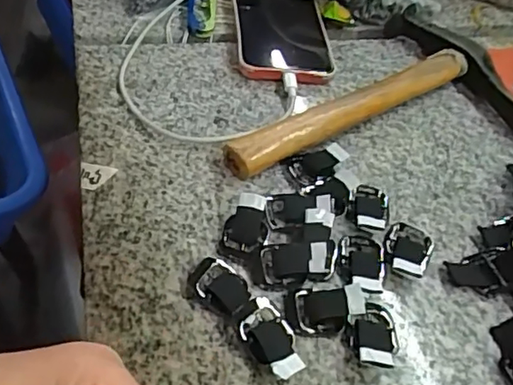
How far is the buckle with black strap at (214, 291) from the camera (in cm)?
29.6
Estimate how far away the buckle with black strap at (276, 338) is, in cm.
27.5
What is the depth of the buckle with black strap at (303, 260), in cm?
30.5
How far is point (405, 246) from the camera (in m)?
0.316
